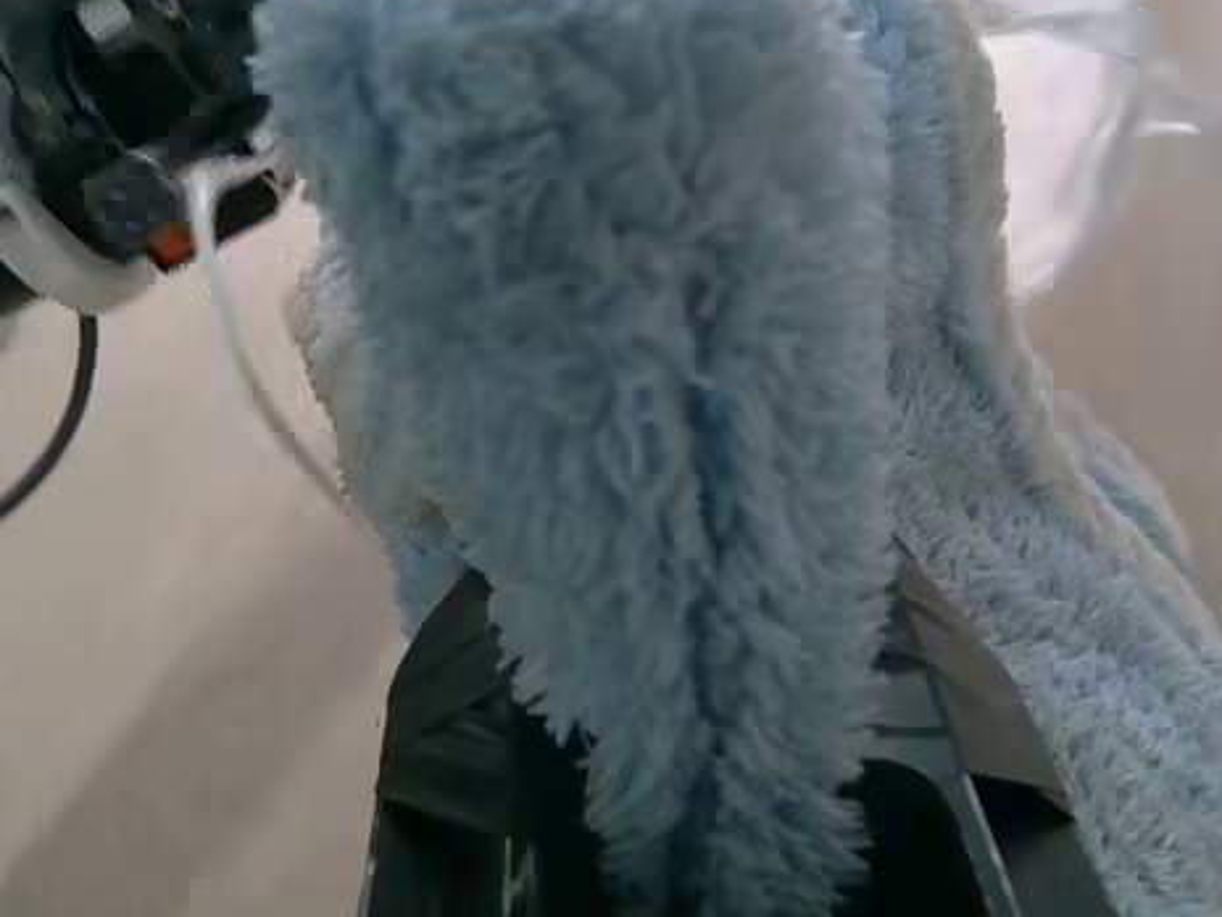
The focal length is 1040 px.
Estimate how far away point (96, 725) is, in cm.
36.3
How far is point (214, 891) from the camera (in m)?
0.28
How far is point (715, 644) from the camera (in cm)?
5.8
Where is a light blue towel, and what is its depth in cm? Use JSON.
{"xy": [514, 354], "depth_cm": 5.6}
